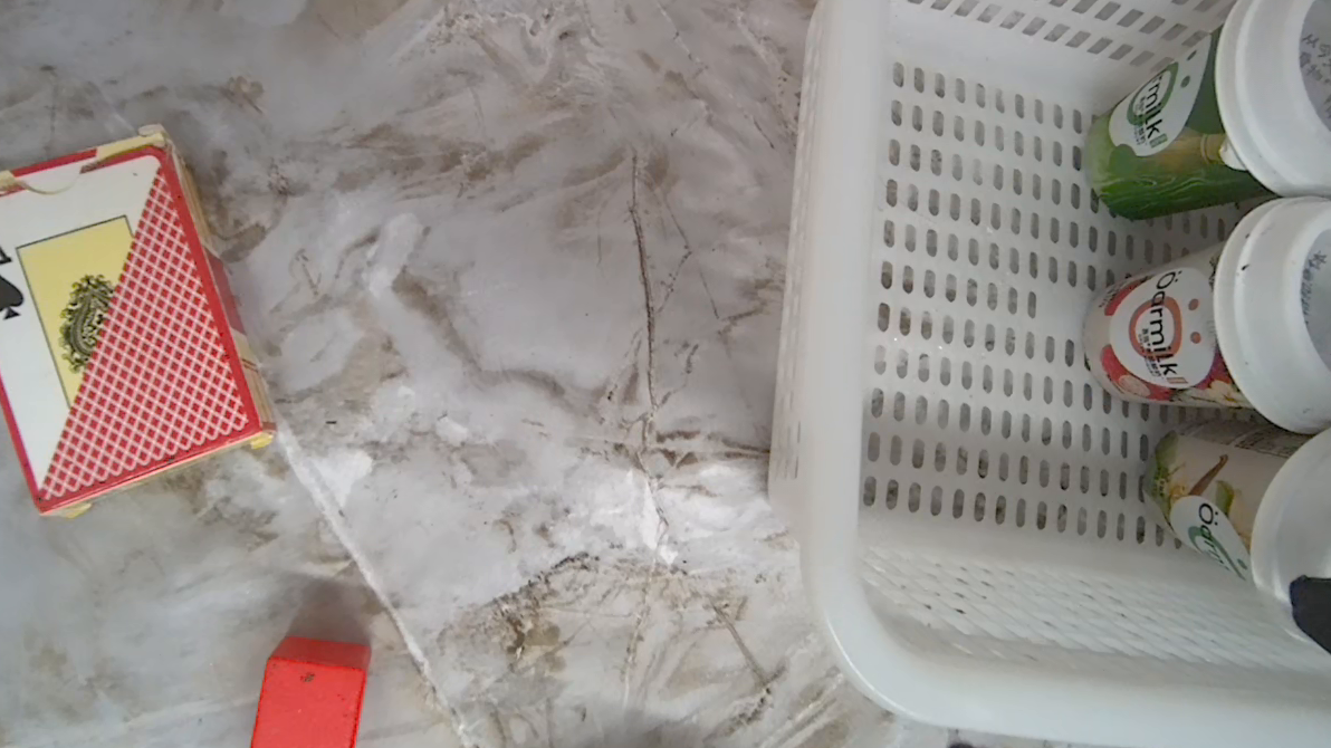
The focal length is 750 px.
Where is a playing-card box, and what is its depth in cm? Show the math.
Location: (120, 358)
Endpoints: (53, 160), (158, 473)
Apparent size = √((158 − 53)² + (473 − 160)²) = 330 px
True size ≈ 9.2 cm
Distance = focal length × true size / apparent size = 750 × 9.2 / 330 = 20.9 cm
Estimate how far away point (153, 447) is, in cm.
21.9
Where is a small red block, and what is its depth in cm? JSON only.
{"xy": [306, 726], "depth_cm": 21.2}
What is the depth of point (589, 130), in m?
0.28
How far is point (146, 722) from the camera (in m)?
0.23
